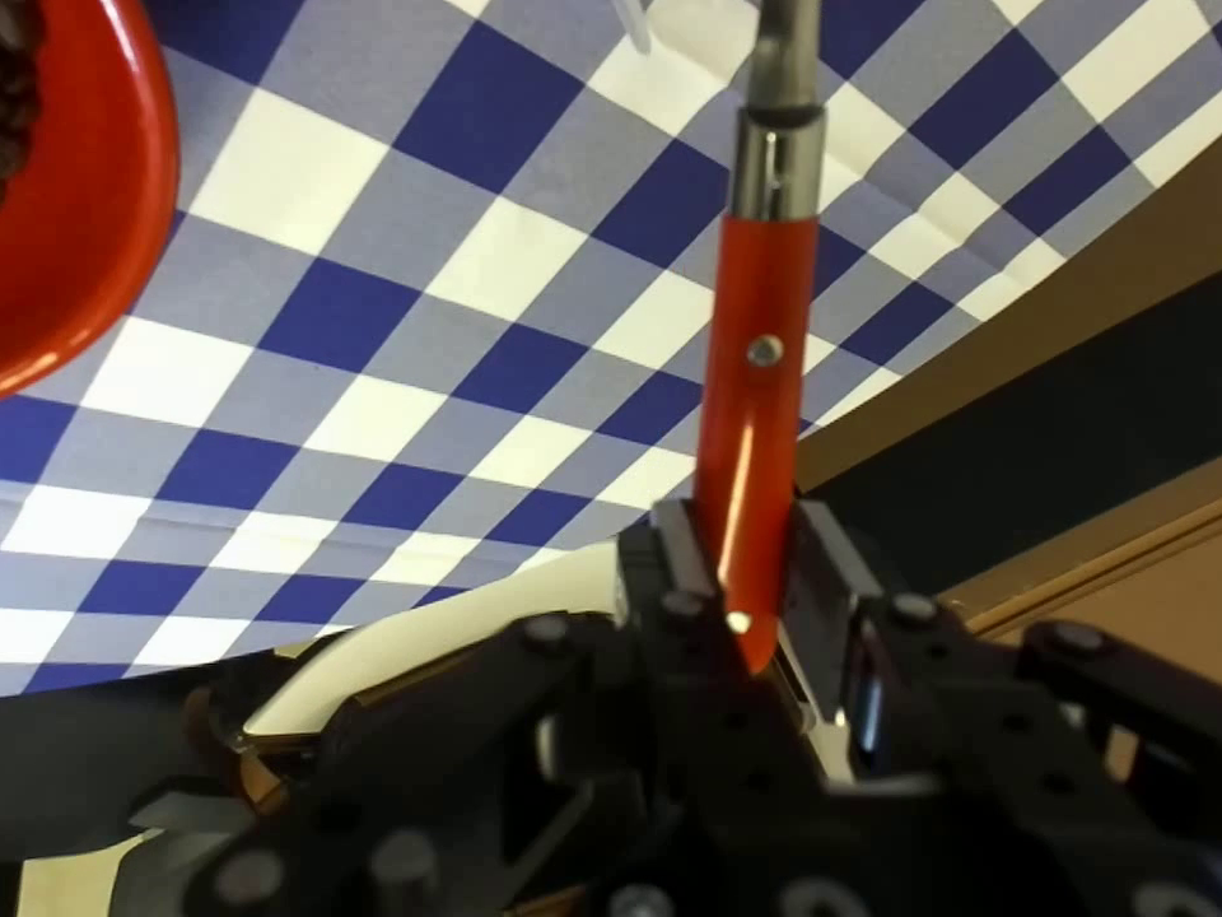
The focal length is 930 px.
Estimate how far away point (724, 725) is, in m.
0.097
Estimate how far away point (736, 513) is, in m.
0.157
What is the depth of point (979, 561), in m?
0.849
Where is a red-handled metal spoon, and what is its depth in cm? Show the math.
Position in the image: (763, 306)
Edge pixels: (710, 328), (806, 338)
Size in the image = √((806 - 710)² + (338 - 328)²) = 97 px
Real size ≈ 1.5 cm
Depth = focal length · real size / size in the image = 930 · 1.5 / 97 = 14.4 cm
